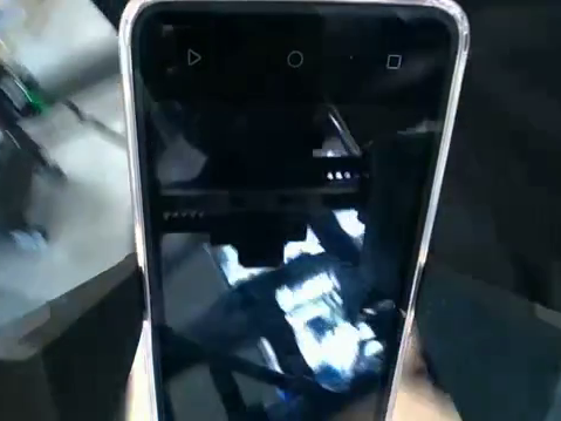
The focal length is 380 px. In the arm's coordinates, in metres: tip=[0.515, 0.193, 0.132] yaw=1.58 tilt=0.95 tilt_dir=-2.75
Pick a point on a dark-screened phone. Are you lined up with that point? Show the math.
Dark-screened phone: pixel (294, 235)
Going straight down, the gripper lands at: (281, 275)
Offset right in the picture ≈ 0.010 m
Offset up in the picture ≈ 0.004 m
Picture right, in the arm's axes = (cos(yaw), sin(yaw)) = (cos(1.58), sin(1.58)) = (-0.009, 1.000)
Picture up, in the arm's axes = (-sin(yaw), cos(yaw)) = (-1.000, -0.009)
Move = offset right · picture right + offset up · picture up = 0.010 · (-0.009, 1.000) + 0.004 · (-1.000, -0.009) = (-0.004, 0.010) m
New position = tip + move = (0.515, 0.193) + (-0.004, 0.010) = (0.511, 0.203) m
Distance to move = √((-0.004)² + 0.010²) = 0.011 m
Lined up (within 0.02 m)? 0.011 < 0.02, so yes
